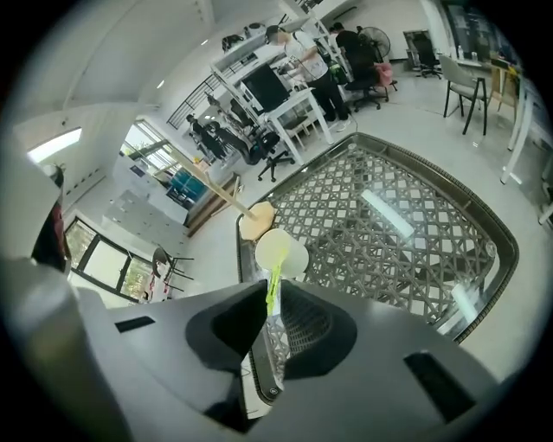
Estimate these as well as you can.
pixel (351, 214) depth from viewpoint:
28.9 cm
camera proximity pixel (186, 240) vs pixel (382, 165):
pixel (382, 165)
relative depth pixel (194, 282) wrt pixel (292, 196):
130.9 cm
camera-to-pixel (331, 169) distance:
39.8 cm
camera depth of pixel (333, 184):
36.3 cm
